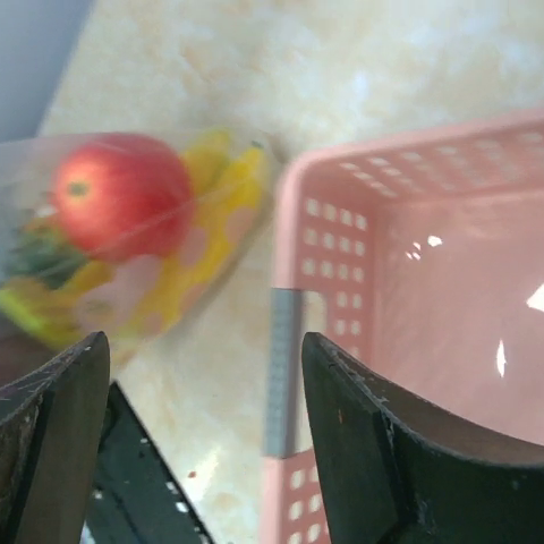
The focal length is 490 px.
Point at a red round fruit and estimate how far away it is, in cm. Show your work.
Pixel: (124, 201)
Edges: (52, 197), (193, 197)
Size in the image = 193 - 52 = 141 px
Actual size: about 7.6 cm
Depth = focal length * actual size / size in the image = 490 * 7.6 / 141 = 26.4 cm
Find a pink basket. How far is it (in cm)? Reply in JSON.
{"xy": [487, 240], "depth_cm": 25.2}
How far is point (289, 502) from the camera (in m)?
0.229
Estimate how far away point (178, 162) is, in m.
0.282
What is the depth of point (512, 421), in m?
0.236
